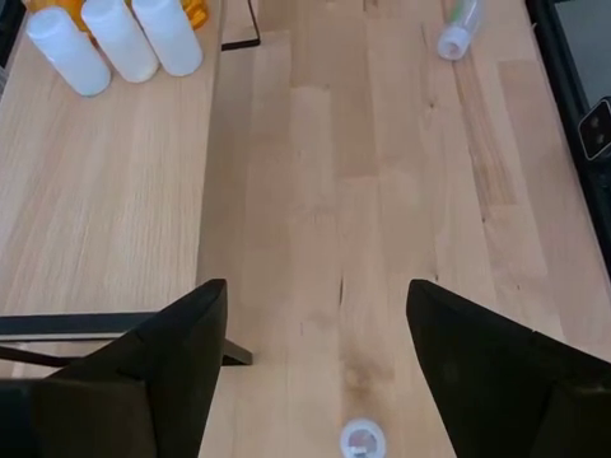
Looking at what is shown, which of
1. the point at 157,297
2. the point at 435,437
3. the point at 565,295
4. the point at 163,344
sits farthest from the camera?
the point at 565,295

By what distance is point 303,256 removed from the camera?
0.407m

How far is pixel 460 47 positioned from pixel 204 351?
0.488 metres

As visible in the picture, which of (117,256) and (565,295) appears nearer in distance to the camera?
(117,256)

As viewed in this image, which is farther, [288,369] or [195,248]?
[288,369]

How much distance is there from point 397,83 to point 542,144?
0.544 feet

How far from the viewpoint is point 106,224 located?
0.272 metres

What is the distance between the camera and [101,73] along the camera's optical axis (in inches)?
12.53

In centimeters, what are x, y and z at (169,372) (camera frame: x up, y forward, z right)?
(-2.3, 6.5, -2.2)

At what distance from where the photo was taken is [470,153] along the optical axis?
0.436m

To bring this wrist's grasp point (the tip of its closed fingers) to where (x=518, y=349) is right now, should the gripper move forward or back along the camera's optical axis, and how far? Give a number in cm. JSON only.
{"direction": "back", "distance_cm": 4.0}

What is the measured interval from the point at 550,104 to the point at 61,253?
48.5 centimetres

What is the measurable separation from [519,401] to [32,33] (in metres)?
0.355

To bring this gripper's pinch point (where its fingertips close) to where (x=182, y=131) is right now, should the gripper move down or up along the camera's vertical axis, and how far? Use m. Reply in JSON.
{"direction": "up", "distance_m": 0.092}

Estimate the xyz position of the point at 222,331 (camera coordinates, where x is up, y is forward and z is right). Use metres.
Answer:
(-0.025, 0.099, -0.021)

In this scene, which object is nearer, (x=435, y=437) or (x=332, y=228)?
(x=435, y=437)

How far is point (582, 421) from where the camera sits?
0.181 ft

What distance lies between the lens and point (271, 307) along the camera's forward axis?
1.275 ft

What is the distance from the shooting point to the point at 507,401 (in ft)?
0.226

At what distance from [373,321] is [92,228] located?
0.804 feet

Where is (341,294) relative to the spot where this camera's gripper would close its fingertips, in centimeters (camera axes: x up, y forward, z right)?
(-4.1, 27.8, 3.0)

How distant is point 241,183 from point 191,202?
0.180 metres

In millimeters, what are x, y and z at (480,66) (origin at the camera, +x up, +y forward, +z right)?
(185, 482, 198)

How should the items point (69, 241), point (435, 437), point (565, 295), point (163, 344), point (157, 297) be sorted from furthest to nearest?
1. point (565, 295)
2. point (435, 437)
3. point (69, 241)
4. point (157, 297)
5. point (163, 344)

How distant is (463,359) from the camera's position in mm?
81

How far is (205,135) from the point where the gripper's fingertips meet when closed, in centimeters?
22.0

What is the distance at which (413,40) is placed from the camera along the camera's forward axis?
1.671 ft
